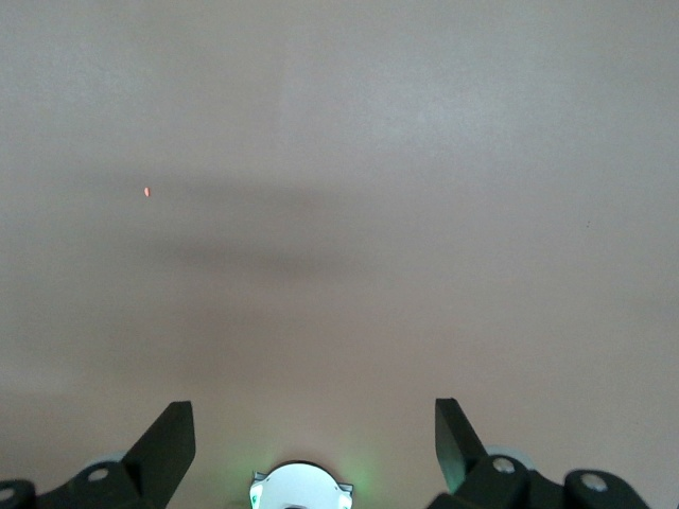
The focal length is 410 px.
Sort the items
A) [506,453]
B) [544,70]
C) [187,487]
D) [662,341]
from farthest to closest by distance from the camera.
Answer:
[187,487], [506,453], [662,341], [544,70]

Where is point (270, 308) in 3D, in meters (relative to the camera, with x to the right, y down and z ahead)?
(-0.118, 0.085, 0.671)

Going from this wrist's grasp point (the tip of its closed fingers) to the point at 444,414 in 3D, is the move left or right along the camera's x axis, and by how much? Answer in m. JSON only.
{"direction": "right", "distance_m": 0.045}

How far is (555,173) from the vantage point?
0.588 m

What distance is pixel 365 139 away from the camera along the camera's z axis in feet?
1.937

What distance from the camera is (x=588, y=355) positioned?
0.662m

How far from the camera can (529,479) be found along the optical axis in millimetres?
100

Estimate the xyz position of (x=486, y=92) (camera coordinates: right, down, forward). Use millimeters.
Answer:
(199, -226, 564)

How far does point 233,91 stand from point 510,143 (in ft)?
1.314

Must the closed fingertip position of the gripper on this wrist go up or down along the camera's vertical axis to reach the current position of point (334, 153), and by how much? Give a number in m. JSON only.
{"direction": "up", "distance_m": 0.210}

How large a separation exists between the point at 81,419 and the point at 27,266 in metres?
0.300

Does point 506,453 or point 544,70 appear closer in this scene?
point 544,70

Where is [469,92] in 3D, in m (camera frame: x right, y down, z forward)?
(0.176, -0.226, 0.565)

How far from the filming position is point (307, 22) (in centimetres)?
55.2

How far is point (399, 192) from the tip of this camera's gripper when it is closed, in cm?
48.0

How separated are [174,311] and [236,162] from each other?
27.1 centimetres

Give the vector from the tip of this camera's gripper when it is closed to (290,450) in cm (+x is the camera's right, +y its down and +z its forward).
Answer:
(-8.4, 29.5, 58.4)

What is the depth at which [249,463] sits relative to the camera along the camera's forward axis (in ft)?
2.496

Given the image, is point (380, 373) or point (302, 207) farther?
point (380, 373)

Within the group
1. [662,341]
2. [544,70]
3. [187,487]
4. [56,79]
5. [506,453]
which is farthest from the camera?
[187,487]

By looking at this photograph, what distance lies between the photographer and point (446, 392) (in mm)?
696

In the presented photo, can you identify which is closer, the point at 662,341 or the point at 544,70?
the point at 544,70

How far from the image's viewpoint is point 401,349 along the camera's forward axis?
67.8 cm

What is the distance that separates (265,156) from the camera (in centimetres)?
60.4

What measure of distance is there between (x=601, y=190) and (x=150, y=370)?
783 mm

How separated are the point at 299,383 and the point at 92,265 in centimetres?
39.5

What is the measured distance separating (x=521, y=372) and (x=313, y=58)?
58.7cm
